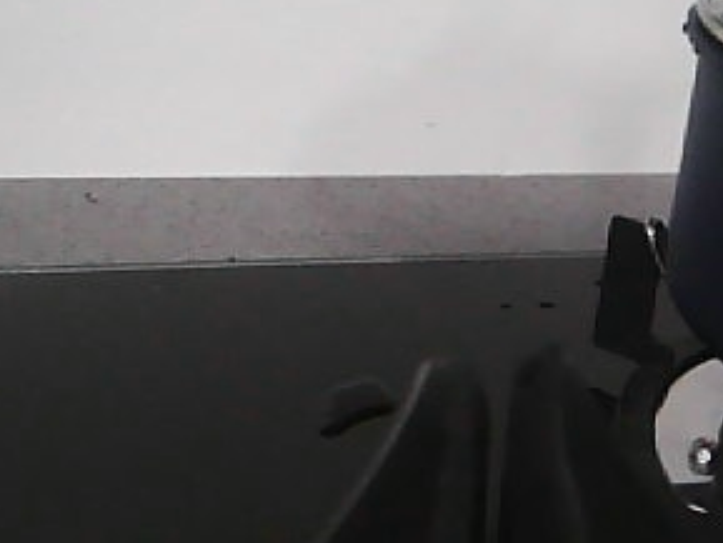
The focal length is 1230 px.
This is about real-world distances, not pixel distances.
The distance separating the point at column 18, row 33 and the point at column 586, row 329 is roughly 266 millimetres.
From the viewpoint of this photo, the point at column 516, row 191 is 582 millimetres away.
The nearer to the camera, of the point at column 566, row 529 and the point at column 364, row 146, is the point at column 566, row 529.
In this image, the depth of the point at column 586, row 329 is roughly 465 millimetres.
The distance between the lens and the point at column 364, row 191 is 569 millimetres.
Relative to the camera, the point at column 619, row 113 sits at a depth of 603 millimetres.
